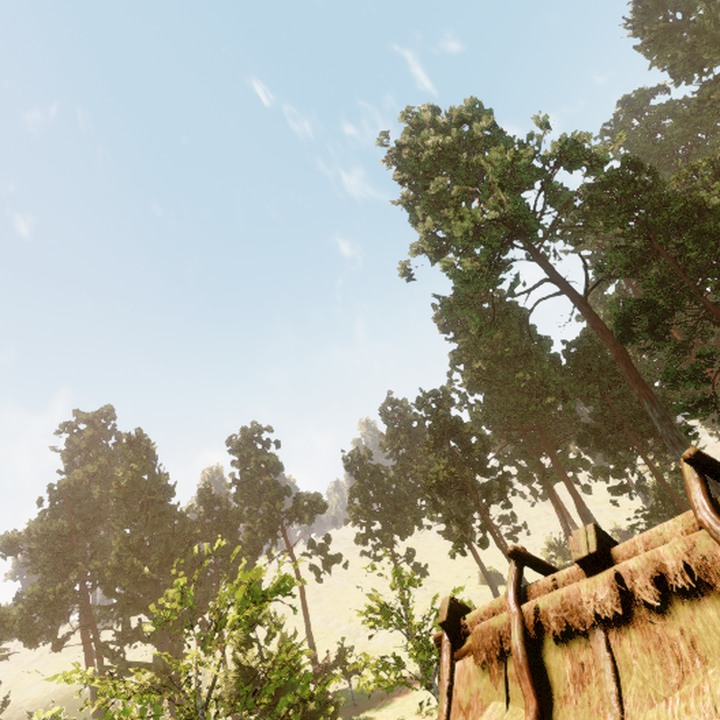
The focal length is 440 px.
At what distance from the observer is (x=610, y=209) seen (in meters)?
34.3

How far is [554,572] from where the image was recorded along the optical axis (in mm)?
4678

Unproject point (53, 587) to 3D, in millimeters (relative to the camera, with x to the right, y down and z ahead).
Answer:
(-29553, 21922, 40679)

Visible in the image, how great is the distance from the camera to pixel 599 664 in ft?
11.2

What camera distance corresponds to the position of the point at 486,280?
35.0 meters

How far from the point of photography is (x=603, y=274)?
3946cm

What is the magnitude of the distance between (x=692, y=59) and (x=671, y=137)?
10.6m

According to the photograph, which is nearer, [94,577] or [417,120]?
[94,577]

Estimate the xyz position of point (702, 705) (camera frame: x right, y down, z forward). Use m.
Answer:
(2.07, 2.10, 2.64)

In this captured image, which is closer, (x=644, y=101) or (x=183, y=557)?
(x=183, y=557)

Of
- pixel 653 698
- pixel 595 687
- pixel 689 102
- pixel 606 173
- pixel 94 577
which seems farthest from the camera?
pixel 689 102

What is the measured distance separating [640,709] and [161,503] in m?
49.2

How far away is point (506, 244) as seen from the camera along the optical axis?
38.5 meters

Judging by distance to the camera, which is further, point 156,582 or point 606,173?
point 156,582

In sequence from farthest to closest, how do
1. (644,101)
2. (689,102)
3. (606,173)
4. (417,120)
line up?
(644,101) > (689,102) > (417,120) > (606,173)

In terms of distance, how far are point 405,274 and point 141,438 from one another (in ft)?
117

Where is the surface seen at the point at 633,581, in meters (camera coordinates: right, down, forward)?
(2.15, 1.75, 3.46)

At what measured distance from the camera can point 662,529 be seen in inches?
141

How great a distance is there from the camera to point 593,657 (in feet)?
11.4

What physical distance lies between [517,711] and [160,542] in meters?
46.3

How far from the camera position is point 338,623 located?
208 feet

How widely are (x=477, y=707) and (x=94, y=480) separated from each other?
6792 centimetres

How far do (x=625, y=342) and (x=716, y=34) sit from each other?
5331 centimetres
